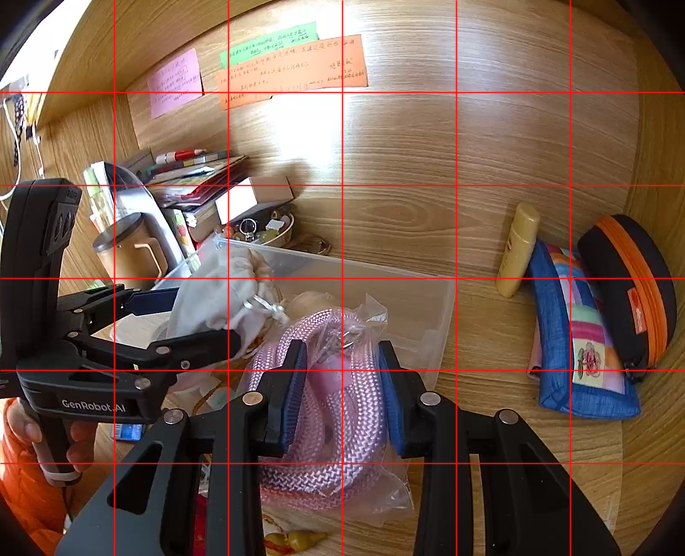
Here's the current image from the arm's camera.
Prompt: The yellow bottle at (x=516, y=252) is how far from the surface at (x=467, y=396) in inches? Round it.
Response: 6

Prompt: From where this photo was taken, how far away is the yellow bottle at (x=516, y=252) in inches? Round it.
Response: 9

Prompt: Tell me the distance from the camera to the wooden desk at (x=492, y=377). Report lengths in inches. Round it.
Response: 8

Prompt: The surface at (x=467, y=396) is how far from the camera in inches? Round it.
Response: 7

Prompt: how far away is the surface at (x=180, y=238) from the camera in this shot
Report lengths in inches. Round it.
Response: 12

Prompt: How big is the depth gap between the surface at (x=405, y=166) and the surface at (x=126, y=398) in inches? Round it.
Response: 8

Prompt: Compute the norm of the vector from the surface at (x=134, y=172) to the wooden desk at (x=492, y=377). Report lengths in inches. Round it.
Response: 24

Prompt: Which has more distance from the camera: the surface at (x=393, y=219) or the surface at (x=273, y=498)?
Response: surface at (x=393, y=219)

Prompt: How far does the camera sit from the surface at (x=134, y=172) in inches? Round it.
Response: 13

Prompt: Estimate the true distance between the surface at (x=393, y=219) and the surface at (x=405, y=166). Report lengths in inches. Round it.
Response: 3

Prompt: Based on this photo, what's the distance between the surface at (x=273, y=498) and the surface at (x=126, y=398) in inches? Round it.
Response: 3

